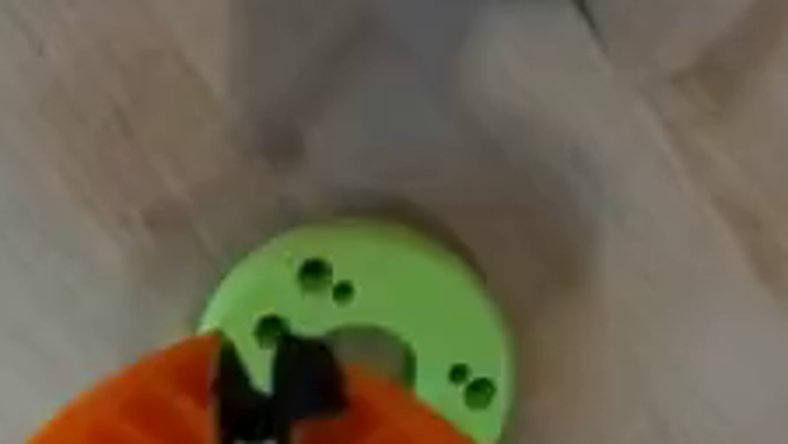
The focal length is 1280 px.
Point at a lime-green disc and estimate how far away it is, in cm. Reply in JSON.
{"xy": [404, 326], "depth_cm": 35.0}
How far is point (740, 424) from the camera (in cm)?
38.3
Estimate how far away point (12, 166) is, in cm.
35.2
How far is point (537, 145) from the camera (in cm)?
35.5
